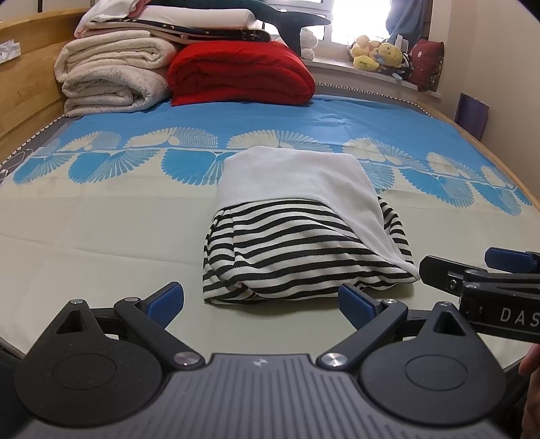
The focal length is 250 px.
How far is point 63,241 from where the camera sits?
35.6 centimetres

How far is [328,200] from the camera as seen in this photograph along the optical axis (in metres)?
0.345

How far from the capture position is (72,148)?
627 millimetres

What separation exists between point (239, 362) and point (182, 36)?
115.0 cm

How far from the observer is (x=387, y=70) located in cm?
127.4

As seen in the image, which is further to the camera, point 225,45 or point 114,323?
point 225,45

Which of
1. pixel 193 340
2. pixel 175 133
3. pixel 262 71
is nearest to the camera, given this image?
pixel 193 340

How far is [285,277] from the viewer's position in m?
0.276

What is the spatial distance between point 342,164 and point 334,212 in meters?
0.110

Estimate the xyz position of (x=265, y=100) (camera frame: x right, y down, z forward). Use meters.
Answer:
(0.007, -0.506, 0.923)

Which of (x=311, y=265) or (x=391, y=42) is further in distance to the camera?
(x=391, y=42)

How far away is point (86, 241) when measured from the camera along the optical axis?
36.2 centimetres

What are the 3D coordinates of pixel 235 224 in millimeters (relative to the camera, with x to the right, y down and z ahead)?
(-36, -3, 315)

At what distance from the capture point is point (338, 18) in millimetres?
1612

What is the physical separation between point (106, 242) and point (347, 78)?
58.63 inches

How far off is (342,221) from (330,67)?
1.322 metres

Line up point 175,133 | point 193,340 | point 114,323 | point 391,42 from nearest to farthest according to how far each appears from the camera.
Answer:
point 114,323 → point 193,340 → point 175,133 → point 391,42

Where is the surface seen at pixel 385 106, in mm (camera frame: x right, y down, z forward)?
(615, -607, 1063)

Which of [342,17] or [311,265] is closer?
[311,265]

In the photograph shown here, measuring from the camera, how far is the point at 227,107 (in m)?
0.868

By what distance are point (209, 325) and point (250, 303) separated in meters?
0.057

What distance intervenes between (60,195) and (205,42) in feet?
2.617

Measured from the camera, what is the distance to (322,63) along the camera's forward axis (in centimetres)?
121.7
